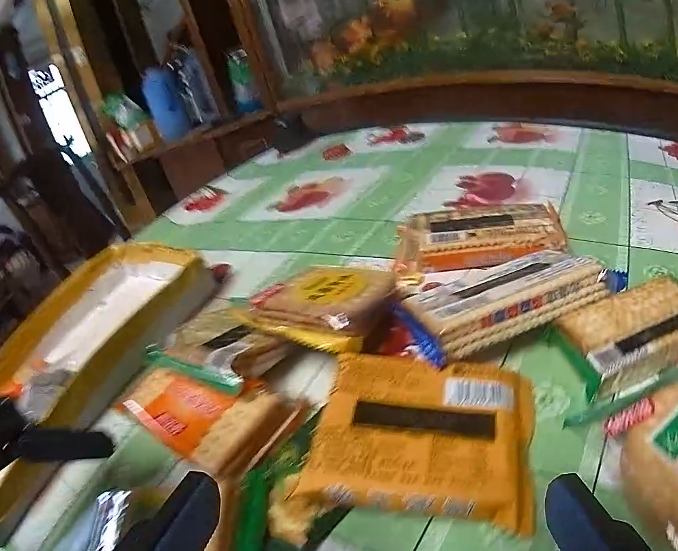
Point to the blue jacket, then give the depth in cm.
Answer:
I don't see any blue jacket in this image.
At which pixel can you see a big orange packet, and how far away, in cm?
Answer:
<424, 440>, 15.6 centimetres
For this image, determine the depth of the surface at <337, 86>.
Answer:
Looks like 140.3 centimetres.
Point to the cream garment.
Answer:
I'd need a view that shows the cream garment, and this one doesn't.
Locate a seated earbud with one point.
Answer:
I'd need a view that shows the seated earbud, and this one doesn't.
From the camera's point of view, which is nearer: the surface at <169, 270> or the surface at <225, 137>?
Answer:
The surface at <169, 270> is closer.
